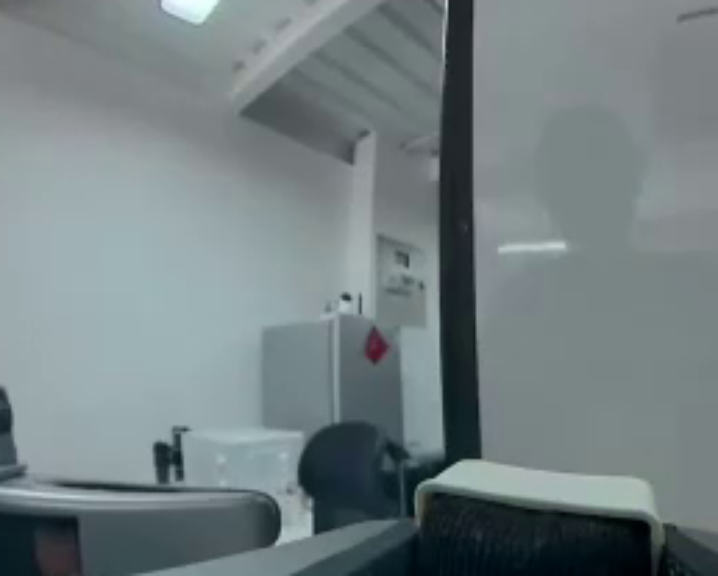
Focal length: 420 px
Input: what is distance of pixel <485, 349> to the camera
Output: About 7.6 in from the camera.
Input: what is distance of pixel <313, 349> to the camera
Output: About 89.9 in from the camera.
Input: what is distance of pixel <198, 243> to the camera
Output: About 100.7 in from the camera.
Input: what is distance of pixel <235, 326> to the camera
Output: About 102.9 in from the camera.
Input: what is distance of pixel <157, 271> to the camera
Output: About 94.3 in from the camera.
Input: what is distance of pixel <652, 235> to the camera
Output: About 5.8 in from the camera.
